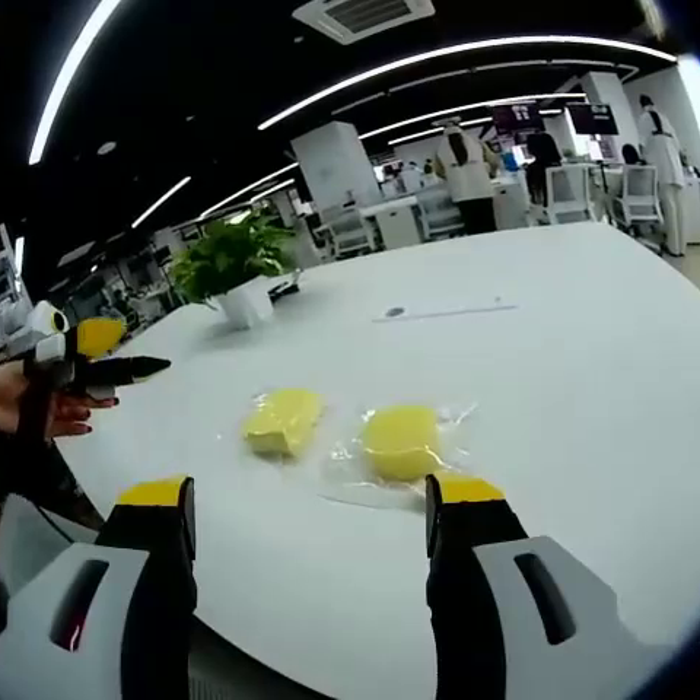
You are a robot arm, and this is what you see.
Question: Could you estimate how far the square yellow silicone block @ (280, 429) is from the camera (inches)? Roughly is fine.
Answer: around 14 in

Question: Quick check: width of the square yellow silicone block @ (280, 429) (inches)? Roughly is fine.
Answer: around 4 in

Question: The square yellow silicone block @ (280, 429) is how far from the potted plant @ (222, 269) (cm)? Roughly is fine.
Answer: around 53 cm

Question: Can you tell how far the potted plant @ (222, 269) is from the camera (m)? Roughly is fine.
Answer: around 0.75 m

